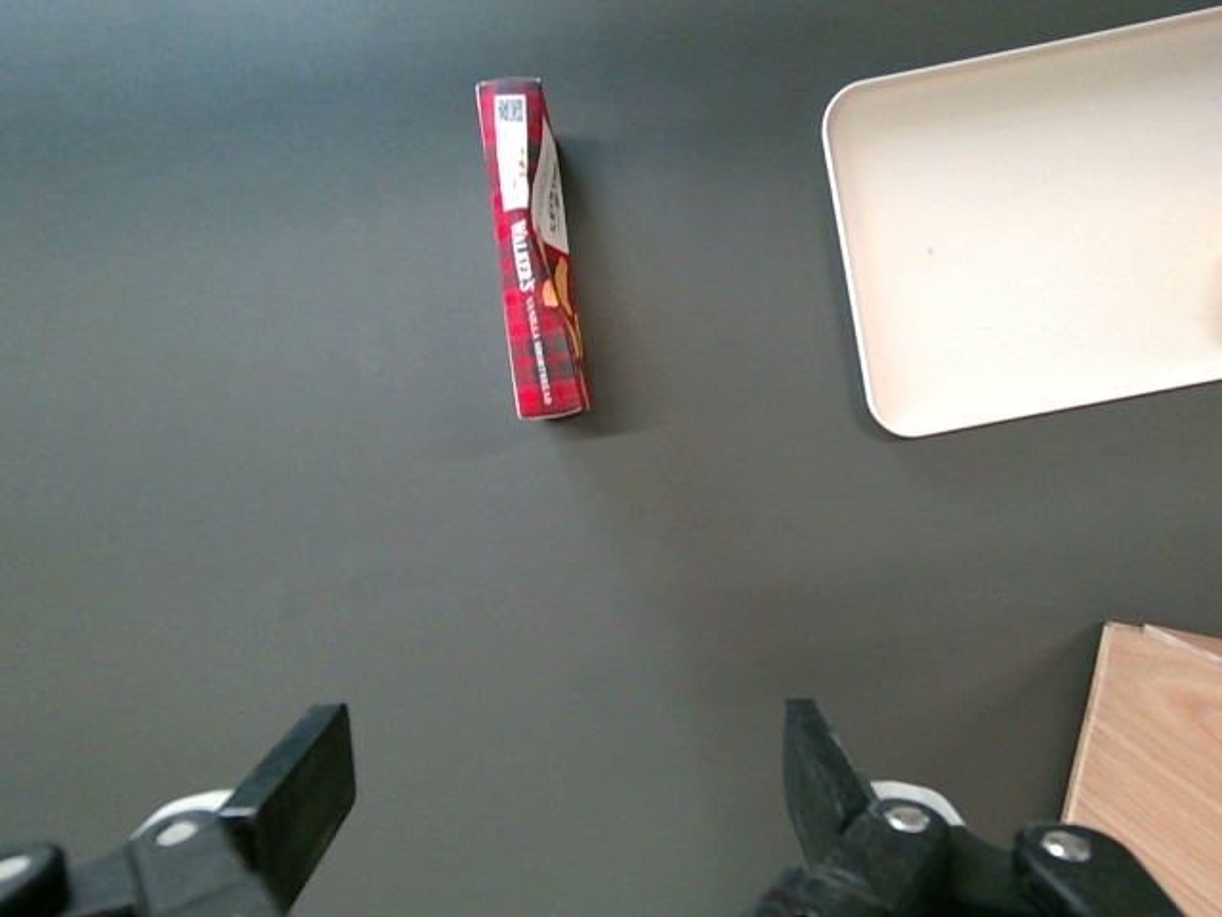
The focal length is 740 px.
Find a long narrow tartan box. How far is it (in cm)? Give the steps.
Position in the image: (533, 249)
Edge pixels: (511, 79), (554, 417)
Apparent span = √((554 - 511)² + (417 - 79)²) = 341 px
True span ≈ 21.3 cm
Distance = focal length · true span / apparent span = 740 · 21.3 / 341 = 46.2 cm
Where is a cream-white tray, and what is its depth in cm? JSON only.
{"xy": [1032, 230], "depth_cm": 55.5}
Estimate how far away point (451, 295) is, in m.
0.57
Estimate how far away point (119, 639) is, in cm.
58.9
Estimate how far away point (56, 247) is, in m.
0.57
